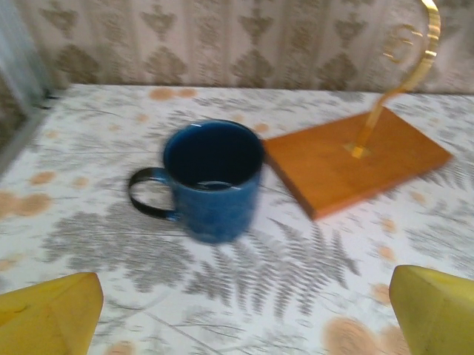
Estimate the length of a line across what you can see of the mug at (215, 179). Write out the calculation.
Physical span ≈ 8.8 cm
Endpoints: (163, 154), (256, 200)
Span in pixels = √((256 - 163)² + (200 - 154)²) = 104 px
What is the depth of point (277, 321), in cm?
23.2
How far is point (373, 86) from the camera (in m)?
0.498
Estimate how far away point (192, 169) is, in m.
0.281
